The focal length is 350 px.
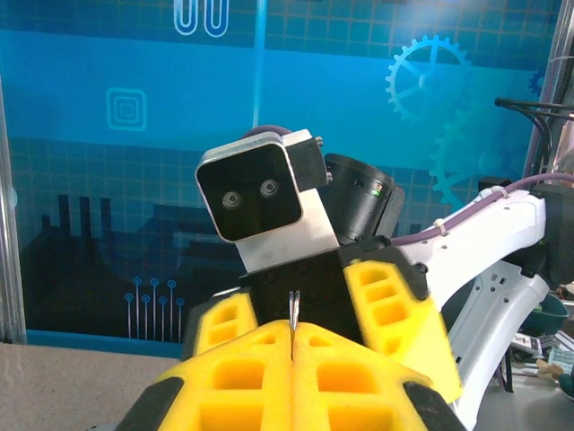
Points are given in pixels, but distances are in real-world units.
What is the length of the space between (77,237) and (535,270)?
0.775 m

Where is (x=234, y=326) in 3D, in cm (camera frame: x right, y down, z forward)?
(-2.1, 4.4, 13.7)

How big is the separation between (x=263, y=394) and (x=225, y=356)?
0.60 inches

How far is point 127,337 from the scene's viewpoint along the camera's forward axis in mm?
755

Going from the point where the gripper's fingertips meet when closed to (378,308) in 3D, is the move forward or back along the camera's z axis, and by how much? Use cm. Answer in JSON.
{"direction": "forward", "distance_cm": 2.6}

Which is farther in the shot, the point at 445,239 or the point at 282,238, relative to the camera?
the point at 445,239

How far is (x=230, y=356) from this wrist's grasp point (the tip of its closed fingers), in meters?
0.025

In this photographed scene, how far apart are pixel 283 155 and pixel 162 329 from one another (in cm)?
70.1

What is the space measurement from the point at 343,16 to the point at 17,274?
2.674 ft

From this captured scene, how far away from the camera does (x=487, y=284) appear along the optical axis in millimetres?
406

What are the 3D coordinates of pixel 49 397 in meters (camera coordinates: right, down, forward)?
(-0.388, 0.298, 0.565)

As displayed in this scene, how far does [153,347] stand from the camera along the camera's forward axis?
735 millimetres

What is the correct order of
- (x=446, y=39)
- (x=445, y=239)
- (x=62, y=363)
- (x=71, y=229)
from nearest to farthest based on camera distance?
1. (x=445, y=239)
2. (x=446, y=39)
3. (x=62, y=363)
4. (x=71, y=229)

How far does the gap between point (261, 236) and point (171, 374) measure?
0.121 metres

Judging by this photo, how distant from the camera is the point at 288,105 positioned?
2.090ft

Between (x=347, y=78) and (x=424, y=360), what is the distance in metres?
0.601

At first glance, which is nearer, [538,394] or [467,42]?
[467,42]

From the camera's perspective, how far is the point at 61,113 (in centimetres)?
65.5

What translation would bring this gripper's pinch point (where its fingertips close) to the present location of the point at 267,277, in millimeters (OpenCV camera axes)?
(-11, -4, 77)

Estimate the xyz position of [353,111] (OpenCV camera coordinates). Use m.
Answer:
(0.122, -0.188, 0.636)

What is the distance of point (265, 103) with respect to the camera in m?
0.637

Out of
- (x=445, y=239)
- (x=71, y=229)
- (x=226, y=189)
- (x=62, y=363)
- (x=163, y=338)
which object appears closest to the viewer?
(x=226, y=189)

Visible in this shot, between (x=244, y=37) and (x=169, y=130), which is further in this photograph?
(x=169, y=130)

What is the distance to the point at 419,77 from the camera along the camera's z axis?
0.620 metres

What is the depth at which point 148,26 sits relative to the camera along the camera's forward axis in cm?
61.4

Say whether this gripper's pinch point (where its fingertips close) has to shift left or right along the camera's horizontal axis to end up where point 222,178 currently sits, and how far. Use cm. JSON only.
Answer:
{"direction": "left", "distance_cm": 3.0}

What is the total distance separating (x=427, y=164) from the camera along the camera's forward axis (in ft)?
2.147
